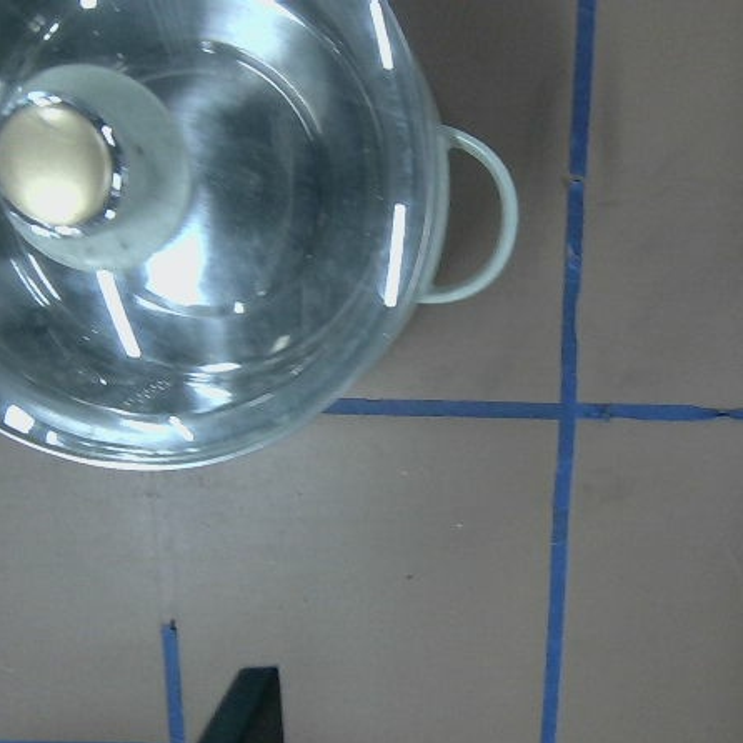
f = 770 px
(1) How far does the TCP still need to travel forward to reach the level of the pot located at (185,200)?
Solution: about 12.6 cm
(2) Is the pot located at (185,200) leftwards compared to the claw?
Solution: yes
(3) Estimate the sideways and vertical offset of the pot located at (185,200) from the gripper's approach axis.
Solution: left: 10.6 cm, up: 11.5 cm
